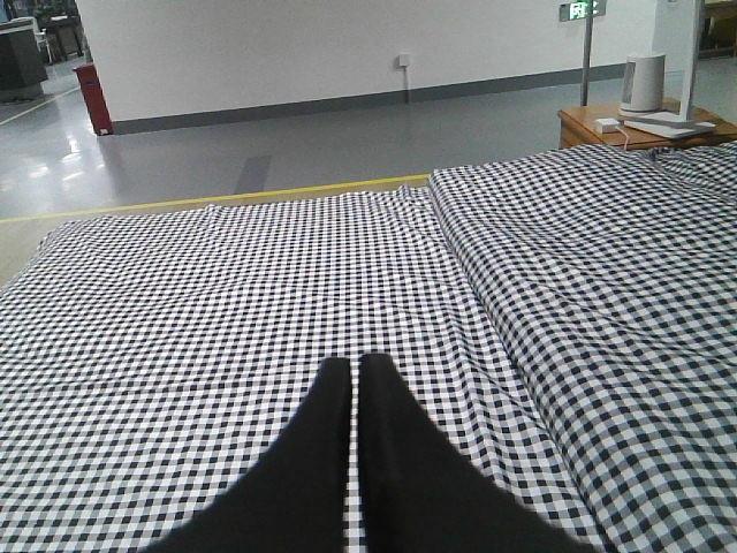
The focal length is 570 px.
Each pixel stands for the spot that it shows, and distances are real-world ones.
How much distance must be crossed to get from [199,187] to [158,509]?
9.215 feet

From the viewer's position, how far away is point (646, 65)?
179.9 centimetres

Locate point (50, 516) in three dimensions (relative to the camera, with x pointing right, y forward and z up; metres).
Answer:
(-0.351, 0.667, -0.306)

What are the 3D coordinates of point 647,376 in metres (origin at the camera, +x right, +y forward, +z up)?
(0.330, 0.650, -0.140)

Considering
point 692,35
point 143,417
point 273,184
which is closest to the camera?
point 143,417

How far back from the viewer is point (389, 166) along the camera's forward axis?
10.785 feet

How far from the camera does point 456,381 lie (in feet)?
2.596

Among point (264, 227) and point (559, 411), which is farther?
point (264, 227)

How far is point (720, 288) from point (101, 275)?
44.28 inches

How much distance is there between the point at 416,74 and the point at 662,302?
13.393 ft

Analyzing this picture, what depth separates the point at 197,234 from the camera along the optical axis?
4.516ft

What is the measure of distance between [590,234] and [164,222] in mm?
1019

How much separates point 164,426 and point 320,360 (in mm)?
236

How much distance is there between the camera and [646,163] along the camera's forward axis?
124.7 centimetres

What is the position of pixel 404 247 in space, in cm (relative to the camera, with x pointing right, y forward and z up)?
(10.4, 118.7, 0.9)

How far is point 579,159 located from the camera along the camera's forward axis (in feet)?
4.292

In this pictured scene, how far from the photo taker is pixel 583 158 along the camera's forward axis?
1315mm

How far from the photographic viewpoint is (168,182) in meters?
3.454

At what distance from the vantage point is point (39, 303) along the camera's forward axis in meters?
1.154

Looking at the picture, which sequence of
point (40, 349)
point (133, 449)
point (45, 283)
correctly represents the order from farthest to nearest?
point (45, 283) → point (40, 349) → point (133, 449)

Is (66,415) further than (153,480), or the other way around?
(66,415)

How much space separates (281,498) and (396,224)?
123.7 centimetres
